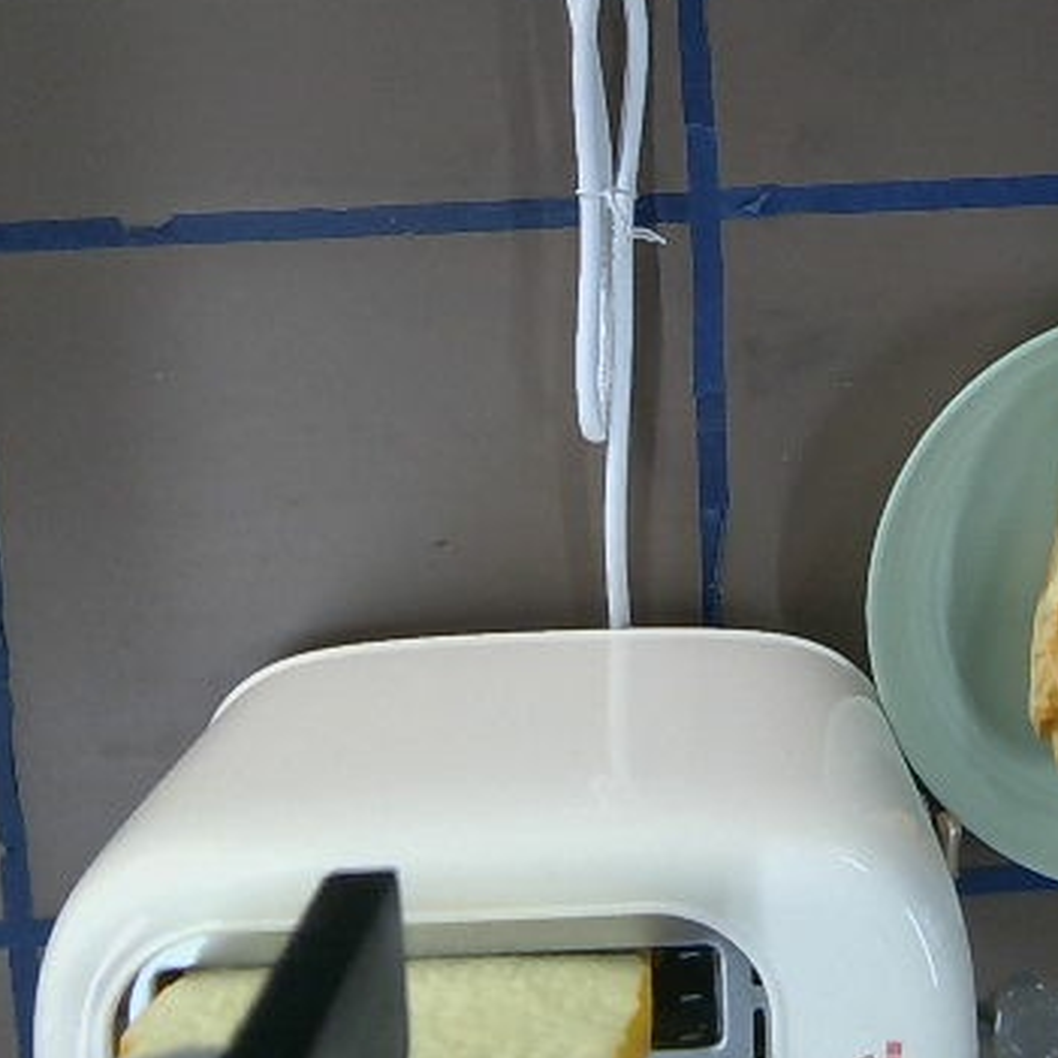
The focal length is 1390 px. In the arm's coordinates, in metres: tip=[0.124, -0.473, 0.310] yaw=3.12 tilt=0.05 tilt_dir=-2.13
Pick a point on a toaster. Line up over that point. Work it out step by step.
Toaster: pixel (691, 797)
Where the gripper would land: (731, 514)
Offset right in the image ≈ -0.015 m
Offset up in the image ≈ -0.050 m
Image right, in the arm's axes = (cos(yaw), sin(yaw)) = (cos(3.12), sin(3.12)) = (-1.000, 0.022)
Image up, in the arm's axes = (-sin(yaw), cos(yaw)) = (-0.022, -1.000)
Move = offset right × image right + offset up × image up = -0.015 × (-1.000, 0.022) + (-0.050) × (-0.022, -1.000) = (0.016, 0.050) m
New position = tip + move = (0.124, -0.473) + (0.016, 0.050) = (0.140, -0.423) m
Distance to move = √(0.016² + 0.050²) = 0.052 m
Lined up to begin with (within 0.02 m)? 0.052 ≥ 0.02, so no
